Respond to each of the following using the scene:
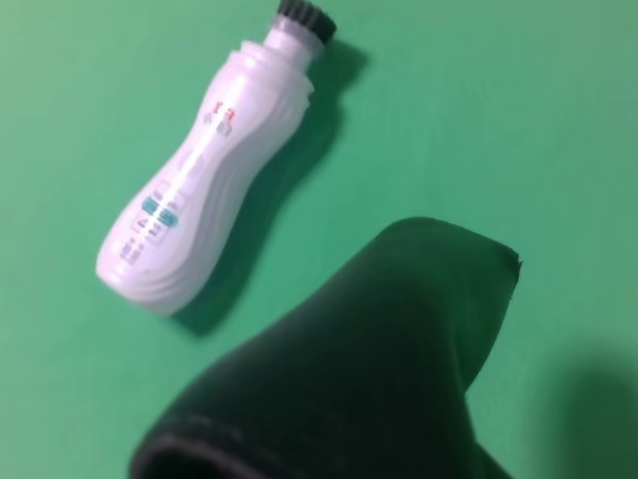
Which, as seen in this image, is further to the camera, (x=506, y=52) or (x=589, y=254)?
(x=506, y=52)

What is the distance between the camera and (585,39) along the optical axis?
31.7 centimetres

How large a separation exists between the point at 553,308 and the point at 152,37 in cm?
23.7

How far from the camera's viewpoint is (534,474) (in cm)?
27.3

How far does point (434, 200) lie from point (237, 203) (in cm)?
8.2

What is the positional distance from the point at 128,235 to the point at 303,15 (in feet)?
0.380

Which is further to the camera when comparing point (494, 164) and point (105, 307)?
point (105, 307)

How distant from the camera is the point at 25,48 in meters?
0.418

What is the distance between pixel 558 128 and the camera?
30.9 cm

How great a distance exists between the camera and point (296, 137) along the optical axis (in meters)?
0.341

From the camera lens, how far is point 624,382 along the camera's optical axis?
274mm

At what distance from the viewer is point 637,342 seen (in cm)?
27.6

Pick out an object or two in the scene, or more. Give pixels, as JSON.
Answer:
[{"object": "case", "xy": [369, 425]}]

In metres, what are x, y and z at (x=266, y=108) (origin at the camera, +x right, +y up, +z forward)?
(-0.021, 0.053, 0.312)

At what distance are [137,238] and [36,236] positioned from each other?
9.3 cm

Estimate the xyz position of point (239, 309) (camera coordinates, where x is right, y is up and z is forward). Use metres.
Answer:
(-0.034, -0.030, 0.327)

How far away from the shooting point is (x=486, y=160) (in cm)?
31.4

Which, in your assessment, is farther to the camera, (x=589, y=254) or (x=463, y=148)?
(x=463, y=148)
